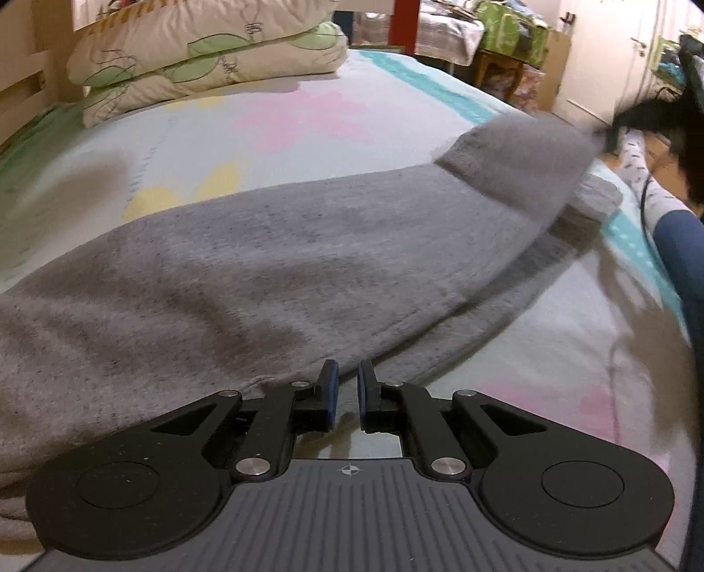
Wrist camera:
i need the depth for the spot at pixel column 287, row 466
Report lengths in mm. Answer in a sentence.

The z-distance from the camera to the spot at pixel column 287, row 466 is 61 millimetres.

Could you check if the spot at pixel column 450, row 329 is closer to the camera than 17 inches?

Yep

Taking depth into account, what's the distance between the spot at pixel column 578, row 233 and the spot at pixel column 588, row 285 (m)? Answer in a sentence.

Going straight from the spot at pixel column 578, row 233 to the spot at pixel column 588, row 285 covers 0.077 metres.

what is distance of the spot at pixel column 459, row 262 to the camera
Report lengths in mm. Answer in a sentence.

The spot at pixel column 459, row 262 lies at roughly 225 millimetres from the camera.

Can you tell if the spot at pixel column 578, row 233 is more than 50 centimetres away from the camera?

Nope

